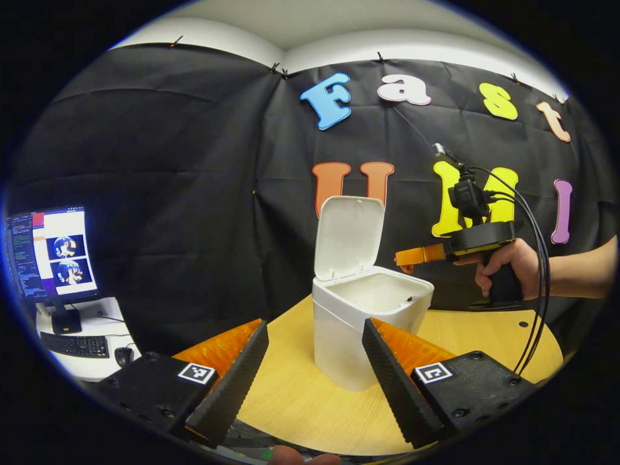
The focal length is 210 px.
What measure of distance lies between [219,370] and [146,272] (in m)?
0.782

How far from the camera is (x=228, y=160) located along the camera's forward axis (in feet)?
2.467

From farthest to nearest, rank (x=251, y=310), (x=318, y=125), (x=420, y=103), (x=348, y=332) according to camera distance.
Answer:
(x=251, y=310), (x=318, y=125), (x=420, y=103), (x=348, y=332)

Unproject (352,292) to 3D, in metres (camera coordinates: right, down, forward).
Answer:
(0.098, 0.159, 0.457)

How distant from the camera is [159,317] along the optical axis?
0.614 meters

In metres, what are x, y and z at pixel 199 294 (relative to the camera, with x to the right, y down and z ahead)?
(-0.464, 0.288, 0.733)

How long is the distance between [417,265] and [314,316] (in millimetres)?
454

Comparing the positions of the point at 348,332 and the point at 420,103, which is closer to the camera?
the point at 348,332

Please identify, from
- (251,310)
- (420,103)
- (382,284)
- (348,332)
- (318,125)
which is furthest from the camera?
(251,310)

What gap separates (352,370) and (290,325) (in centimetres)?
36.9

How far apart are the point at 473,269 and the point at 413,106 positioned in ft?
2.418

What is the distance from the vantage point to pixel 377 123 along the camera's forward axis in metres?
0.670

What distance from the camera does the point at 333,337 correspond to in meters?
0.352

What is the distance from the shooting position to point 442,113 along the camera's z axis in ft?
1.780

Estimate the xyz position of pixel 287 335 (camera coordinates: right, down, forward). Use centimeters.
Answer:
(-7.9, 37.7, 58.9)

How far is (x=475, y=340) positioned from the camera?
41.3cm

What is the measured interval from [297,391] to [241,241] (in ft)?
2.236

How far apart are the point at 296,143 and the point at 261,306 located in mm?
871

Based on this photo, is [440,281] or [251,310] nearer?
[440,281]

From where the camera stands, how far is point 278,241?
877 millimetres

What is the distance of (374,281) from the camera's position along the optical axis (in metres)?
0.485

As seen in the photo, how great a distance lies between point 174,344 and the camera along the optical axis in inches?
25.04

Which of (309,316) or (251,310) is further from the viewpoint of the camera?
(251,310)
